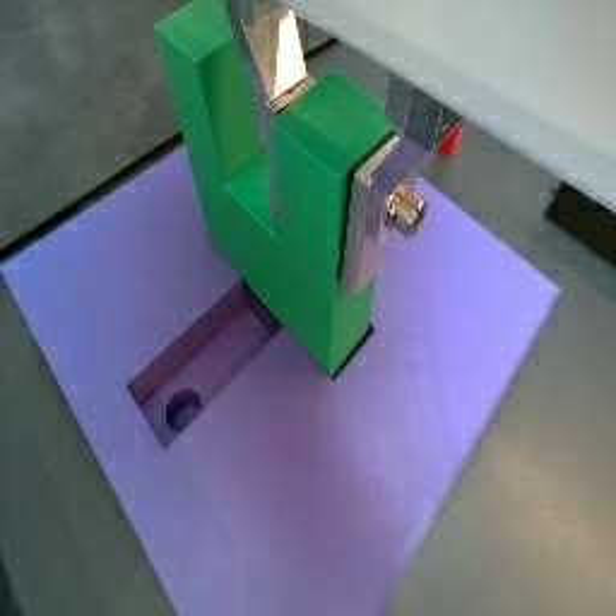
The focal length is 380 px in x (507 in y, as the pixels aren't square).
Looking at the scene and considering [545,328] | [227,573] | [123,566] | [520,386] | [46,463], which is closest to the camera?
[227,573]

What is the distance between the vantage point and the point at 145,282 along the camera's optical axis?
0.210m

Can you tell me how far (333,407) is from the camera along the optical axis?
0.181 metres

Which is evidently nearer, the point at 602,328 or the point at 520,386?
the point at 520,386

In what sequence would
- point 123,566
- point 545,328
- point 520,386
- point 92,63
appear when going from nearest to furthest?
point 123,566, point 520,386, point 545,328, point 92,63

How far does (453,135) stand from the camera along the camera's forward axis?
0.348 m

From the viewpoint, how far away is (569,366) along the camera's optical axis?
0.260 metres

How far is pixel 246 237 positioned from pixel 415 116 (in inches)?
3.99

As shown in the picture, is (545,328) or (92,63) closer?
(545,328)

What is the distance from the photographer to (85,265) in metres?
0.214

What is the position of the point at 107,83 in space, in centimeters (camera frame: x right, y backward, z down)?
(-16.2, -31.2, -14.3)

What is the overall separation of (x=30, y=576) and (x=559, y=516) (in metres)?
0.288

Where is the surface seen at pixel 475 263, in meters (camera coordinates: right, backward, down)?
(0.105, -0.226, -0.021)

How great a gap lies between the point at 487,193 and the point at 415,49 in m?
0.307

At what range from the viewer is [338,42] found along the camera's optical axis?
1.484 ft

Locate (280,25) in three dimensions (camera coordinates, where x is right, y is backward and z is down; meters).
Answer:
(-0.007, -0.120, -0.069)

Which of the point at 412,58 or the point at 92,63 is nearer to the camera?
the point at 412,58

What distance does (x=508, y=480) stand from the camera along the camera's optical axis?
0.730 ft

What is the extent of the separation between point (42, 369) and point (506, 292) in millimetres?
290

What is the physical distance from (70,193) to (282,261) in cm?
23.3

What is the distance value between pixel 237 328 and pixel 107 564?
0.377ft

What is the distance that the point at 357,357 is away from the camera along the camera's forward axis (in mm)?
195

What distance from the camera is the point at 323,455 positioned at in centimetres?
17.1
